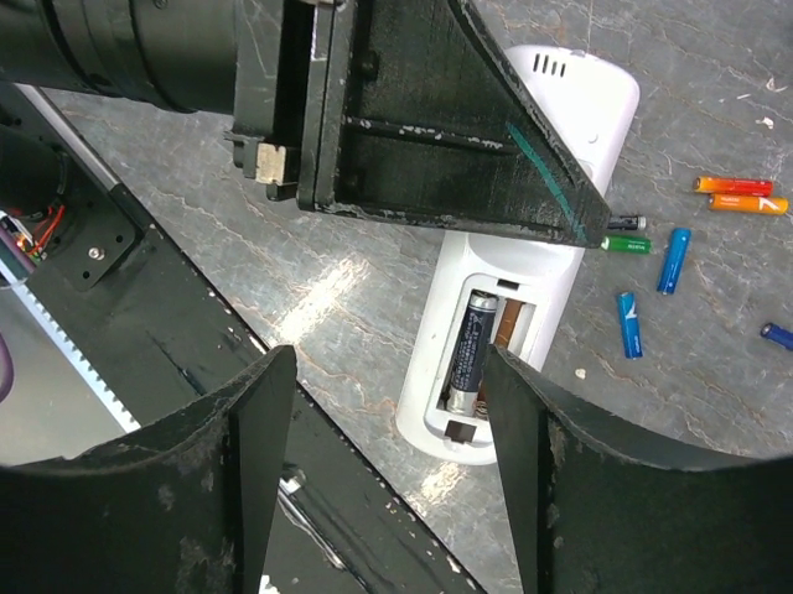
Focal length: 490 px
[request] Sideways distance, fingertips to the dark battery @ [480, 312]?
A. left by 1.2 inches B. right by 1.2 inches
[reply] B.
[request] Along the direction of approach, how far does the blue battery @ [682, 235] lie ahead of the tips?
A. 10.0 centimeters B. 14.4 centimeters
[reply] B.
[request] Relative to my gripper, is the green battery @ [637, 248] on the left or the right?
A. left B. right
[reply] B.
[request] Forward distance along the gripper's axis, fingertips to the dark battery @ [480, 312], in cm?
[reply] 1.5 centimeters
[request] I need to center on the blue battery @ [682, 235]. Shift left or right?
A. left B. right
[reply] B.
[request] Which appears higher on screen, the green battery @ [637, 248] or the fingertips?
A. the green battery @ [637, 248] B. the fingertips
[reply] A.
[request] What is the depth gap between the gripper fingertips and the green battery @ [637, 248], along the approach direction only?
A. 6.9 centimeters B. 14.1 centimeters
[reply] B.
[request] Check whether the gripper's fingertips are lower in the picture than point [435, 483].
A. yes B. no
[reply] B.
